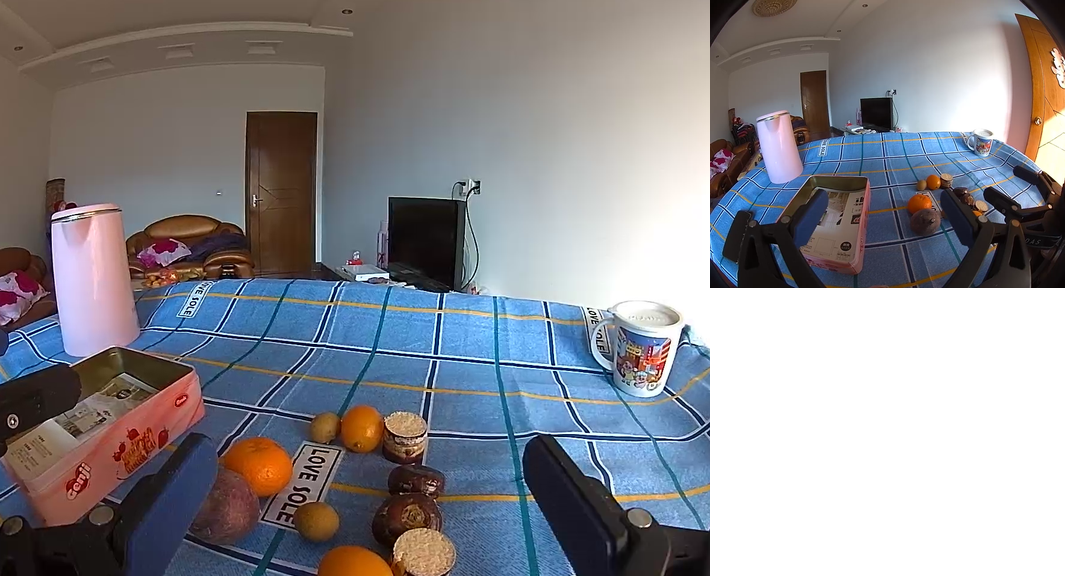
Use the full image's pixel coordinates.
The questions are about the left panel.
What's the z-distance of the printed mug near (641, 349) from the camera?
0.320 m
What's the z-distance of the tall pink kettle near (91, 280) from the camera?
0.432 m
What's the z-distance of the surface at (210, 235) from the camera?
3.710 m
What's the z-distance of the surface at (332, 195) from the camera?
4.173 m
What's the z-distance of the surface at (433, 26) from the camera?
1.930 m
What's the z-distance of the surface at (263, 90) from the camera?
4.039 m
